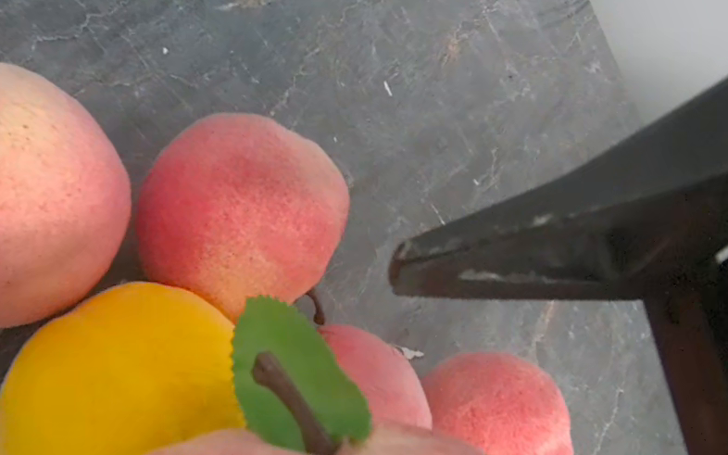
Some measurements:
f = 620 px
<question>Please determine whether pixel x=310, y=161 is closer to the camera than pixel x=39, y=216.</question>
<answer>No</answer>
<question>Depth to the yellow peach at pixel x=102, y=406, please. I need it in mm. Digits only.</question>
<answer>152</answer>
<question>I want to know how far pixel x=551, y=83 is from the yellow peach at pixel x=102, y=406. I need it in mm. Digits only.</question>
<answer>461</answer>
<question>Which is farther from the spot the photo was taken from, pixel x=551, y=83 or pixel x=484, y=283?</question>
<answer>pixel x=551, y=83</answer>
